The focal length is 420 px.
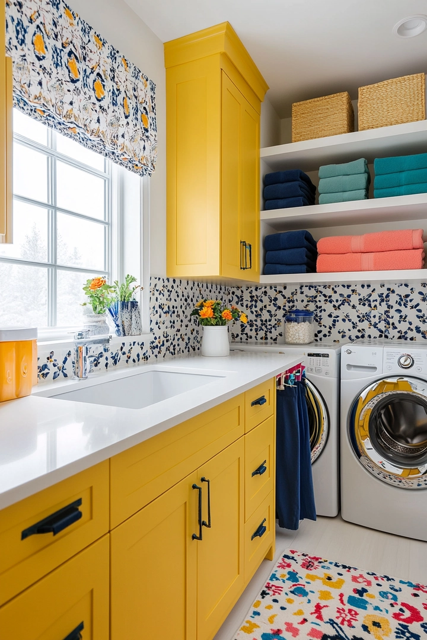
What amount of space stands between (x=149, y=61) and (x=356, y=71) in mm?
1318

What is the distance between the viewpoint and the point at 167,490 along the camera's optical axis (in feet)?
3.68

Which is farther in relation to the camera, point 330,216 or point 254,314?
point 254,314

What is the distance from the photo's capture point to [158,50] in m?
2.24

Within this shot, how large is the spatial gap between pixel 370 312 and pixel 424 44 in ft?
5.15

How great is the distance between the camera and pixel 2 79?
1051 millimetres

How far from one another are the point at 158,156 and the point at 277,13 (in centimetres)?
89

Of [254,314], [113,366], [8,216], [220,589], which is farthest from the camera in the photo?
[254,314]

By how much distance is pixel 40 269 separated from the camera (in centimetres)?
172

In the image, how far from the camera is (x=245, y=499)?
1682 millimetres

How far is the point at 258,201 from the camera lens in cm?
279

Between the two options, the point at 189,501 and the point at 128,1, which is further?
the point at 128,1

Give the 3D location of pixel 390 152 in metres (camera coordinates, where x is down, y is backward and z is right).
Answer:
(-1.07, -2.68, 1.13)

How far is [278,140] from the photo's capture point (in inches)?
127

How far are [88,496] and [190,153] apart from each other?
1.92 m

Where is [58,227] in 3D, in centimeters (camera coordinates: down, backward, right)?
(-40, -182, -67)

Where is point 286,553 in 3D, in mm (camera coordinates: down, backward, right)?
(1192, -2137, 370)

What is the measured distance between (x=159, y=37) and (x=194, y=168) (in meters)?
0.70

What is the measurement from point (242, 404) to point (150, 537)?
26.2 inches

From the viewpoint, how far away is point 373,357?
2.36m

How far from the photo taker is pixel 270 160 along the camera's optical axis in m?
2.86

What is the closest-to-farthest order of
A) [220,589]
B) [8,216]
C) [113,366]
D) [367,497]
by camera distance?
[8,216]
[220,589]
[113,366]
[367,497]

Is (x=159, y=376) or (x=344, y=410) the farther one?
(x=344, y=410)
